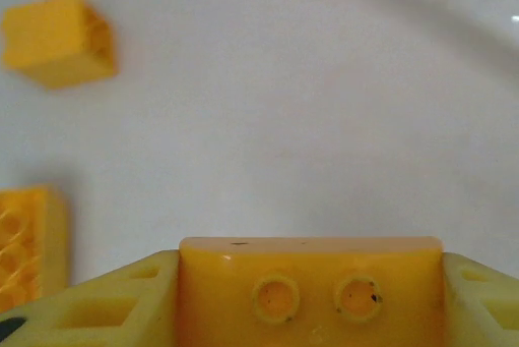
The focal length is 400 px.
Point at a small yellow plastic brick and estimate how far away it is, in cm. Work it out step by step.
Pixel: (58, 40)
Edges: (46, 0), (66, 85)
Apparent size = √((66 - 46)² + (85 - 0)²) = 87 px
Real size ≈ 4.2 cm
Distance from the camera = focal length · real size / apparent size = 400 · 4.2 / 87 = 19.3 cm
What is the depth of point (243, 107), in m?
0.205
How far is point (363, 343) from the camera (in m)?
0.081
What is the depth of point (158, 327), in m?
0.065
